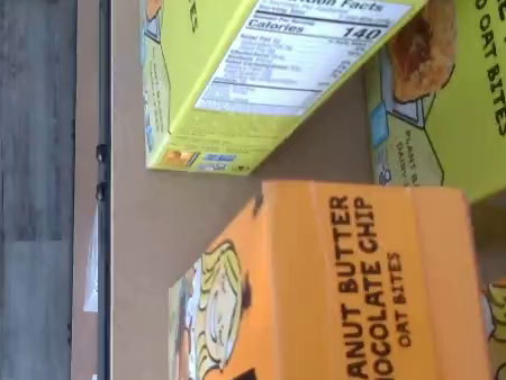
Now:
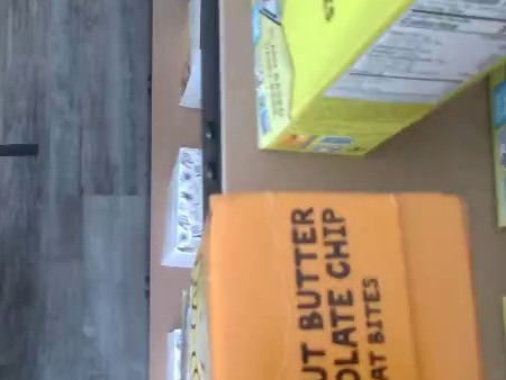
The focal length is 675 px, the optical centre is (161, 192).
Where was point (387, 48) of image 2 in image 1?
[243, 54]
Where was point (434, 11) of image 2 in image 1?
[278, 13]
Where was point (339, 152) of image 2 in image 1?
[224, 171]
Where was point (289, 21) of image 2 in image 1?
[166, 39]
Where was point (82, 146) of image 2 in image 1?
[4, 192]
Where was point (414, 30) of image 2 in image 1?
[264, 34]
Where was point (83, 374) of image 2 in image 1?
out of view
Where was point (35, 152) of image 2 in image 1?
out of view
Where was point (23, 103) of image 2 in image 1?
out of view
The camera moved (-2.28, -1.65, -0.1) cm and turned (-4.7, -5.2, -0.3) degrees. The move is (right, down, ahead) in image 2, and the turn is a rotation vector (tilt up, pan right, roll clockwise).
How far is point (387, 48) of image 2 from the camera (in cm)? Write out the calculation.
Same point in image 1: (243, 54)
Lens distortion: small
Without the rotation = (243, 54) rotated by (4.7, 5.2, 0.3) degrees = (309, -7)
Disparity in x = 309 - 387 = -78 px
Pixels from centre = 309 - 161 = 148 px
Depth = (focal length · move right - pixels from centre · move ahead) / disparity = (675 · (-2.28) - 148 · (-0.1)) / (-78) = (-1539 - (-14.8)) / (-78) = -1524.2 / (-78) = 19.5 cm
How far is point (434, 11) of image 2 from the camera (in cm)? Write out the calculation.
Same point in image 1: (278, 13)
Lens distortion: small
Without the rotation = (278, 13) rotated by (4.7, 5.2, 0.3) degrees = (347, -51)
Disparity in x = 347 - 434 = -87 px
Pixels from centre = 347 - 161 = 186 px
Depth = (focal length · move right - pixels from centre · move ahead) / disparity = (675 · (-2.28) - 186 · (-0.1)) / (-87) = (-1539 - (-18.6)) / (-87) = -1520.4 / (-87) = 17.5 cm
